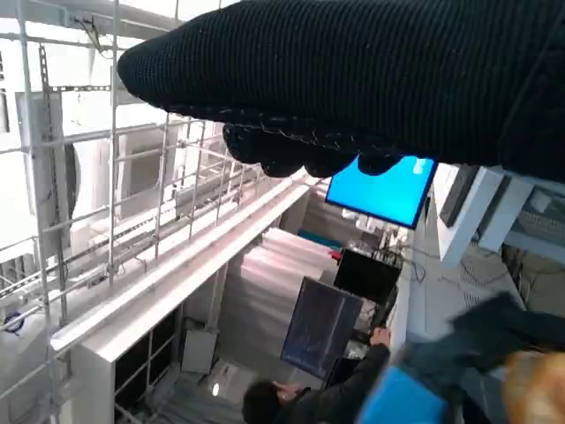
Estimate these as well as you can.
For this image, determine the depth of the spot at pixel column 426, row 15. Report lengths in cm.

I'd estimate 5.7 centimeters.

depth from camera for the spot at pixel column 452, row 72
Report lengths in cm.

Somewhere near 5.6 centimeters.

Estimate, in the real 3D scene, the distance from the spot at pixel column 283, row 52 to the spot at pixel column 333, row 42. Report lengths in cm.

Around 0.9 centimeters.

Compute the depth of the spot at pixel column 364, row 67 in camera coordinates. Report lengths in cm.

The camera is 6.0 centimeters from the spot at pixel column 364, row 67.

